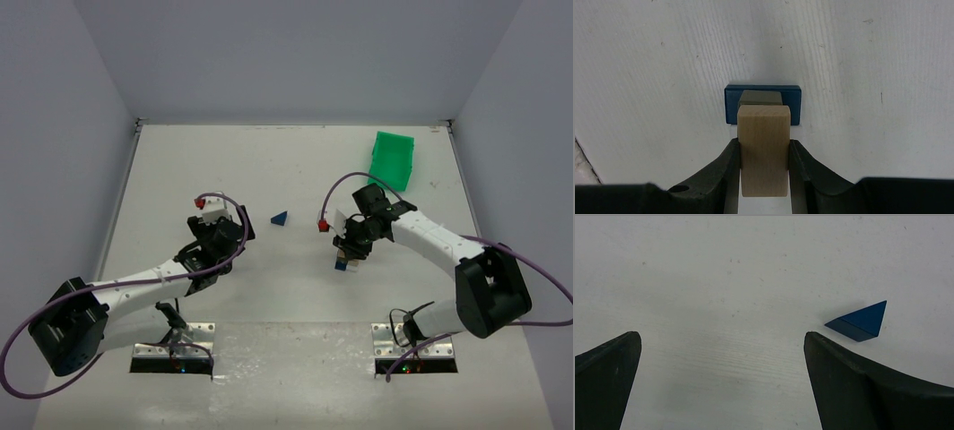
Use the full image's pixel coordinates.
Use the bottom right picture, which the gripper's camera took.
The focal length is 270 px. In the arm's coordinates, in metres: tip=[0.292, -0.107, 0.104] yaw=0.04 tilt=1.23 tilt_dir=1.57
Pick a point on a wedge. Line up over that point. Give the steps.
Wedge: at (859, 322)
Where the gripper would land: (709, 377)
Gap right in the image ≈ 0.137 m
Gap up in the image ≈ 0.048 m
Image right, in the arm's axes = (cos(yaw), sin(yaw)) = (cos(0.04), sin(0.04)) = (0.999, 0.040)
Image up, in the arm's axes = (-sin(yaw), cos(yaw)) = (-0.040, 0.999)
Move = gap right × image right + gap up × image up = 0.137 × (0.999, 0.040) + 0.048 × (-0.040, 0.999) = (0.135, 0.053) m
Target = tip + move = (0.292, -0.107) + (0.135, 0.053) = (0.427, -0.054) m
Length of the move = √(0.135² + 0.053²) = 0.145 m
Lined up before the move (within 0.02 m)? 0.145 ≥ 0.02, so no
